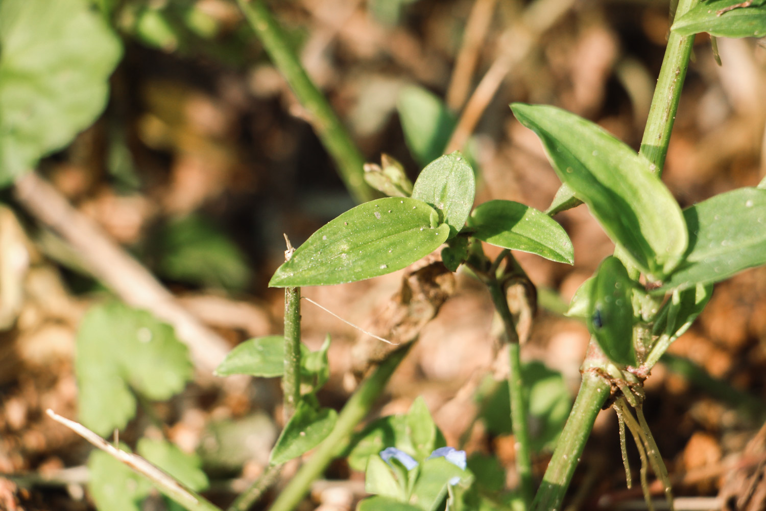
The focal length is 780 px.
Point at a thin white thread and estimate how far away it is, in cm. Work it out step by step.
Position in the image: (350, 323)
Edge pixels: (301, 296), (397, 345)
Size in pixels = sqrt((397 - 301)**2 + (345 - 296)**2) = 108 px
Real size ~ 1.9 cm
Distance from the camera = focal length * real size / size in pixels = 780 * 1.9 / 108 = 13.7 cm
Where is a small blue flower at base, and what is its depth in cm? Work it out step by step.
Position in the image: (436, 454)
Edge pixels: (380, 454), (465, 462)
Size in pixels = sqrt((465 - 380)**2 + (462 - 454)**2) = 85 px
Real size ~ 1.5 cm
Distance from the camera = focal length * real size / size in pixels = 780 * 1.5 / 85 = 13.8 cm
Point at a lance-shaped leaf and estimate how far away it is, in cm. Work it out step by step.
Position in the image: (365, 245)
Edge pixels: (269, 282), (437, 217)
Size in pixels = sqrt((437 - 269)**2 + (282 - 217)**2) = 180 px
Real size ~ 2.9 cm
Distance from the camera = focal length * real size / size in pixels = 780 * 2.9 / 180 = 12.6 cm
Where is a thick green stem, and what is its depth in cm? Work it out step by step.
Position in the image: (291, 351)
Edge pixels: (286, 422), (292, 287)
Size in pixels = sqrt((292 - 286)**2 + (422 - 287)**2) = 135 px
Real size ~ 2.4 cm
Distance from the camera = focal length * real size / size in pixels = 780 * 2.4 / 135 = 13.9 cm
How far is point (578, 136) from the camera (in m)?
0.121
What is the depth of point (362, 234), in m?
0.127
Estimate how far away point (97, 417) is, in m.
0.188
